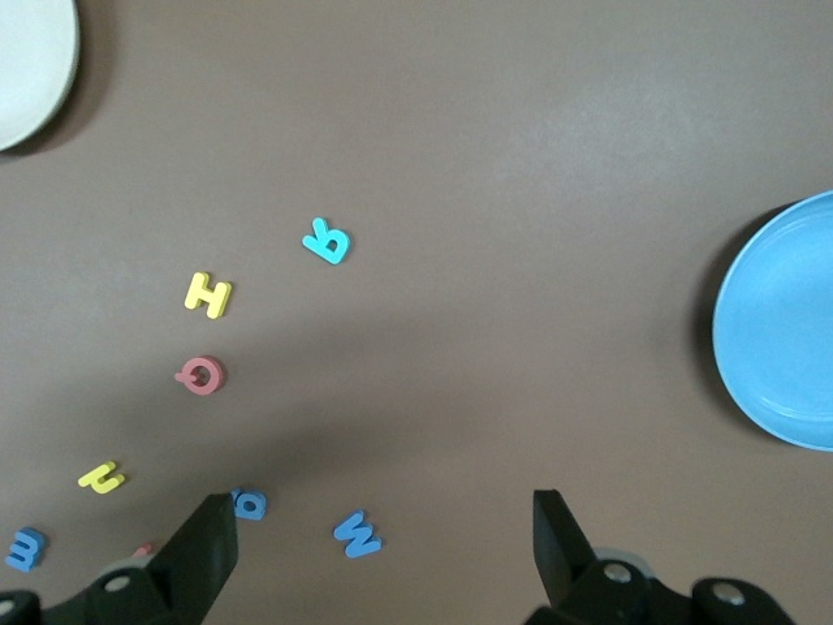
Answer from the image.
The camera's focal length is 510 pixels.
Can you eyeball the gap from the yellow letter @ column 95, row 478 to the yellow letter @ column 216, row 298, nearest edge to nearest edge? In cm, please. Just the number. 16.4
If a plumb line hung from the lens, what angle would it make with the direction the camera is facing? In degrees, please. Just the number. 9
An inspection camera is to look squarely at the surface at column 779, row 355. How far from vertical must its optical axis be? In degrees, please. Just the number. 2
